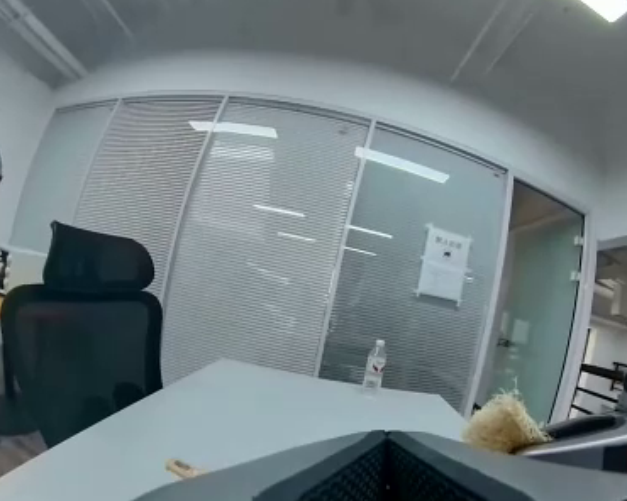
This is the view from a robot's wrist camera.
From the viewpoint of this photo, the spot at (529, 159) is one hundred fifty-eight centimetres away.
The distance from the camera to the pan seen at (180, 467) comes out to twenty-nine centimetres.
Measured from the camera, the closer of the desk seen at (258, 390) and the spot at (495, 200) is the desk seen at (258, 390).
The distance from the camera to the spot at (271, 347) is one hundred forty-seven centimetres.
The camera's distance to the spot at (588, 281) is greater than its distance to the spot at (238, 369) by thirty-nine centimetres.
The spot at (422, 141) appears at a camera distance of one hundred sixty-five centimetres.
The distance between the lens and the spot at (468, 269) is one hundred forty-seven centimetres.
